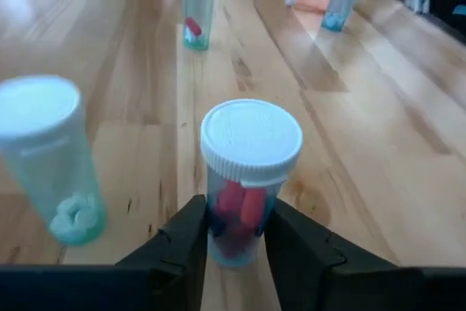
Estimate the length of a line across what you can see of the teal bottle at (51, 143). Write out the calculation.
Real span ≈ 6.0 cm
Opposite edges: (3, 81), (105, 214)
Span in the image = √((105 − 3)² + (214 − 81)²) = 168 px
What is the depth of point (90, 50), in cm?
21.6
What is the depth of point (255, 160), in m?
0.07
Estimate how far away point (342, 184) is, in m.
0.15
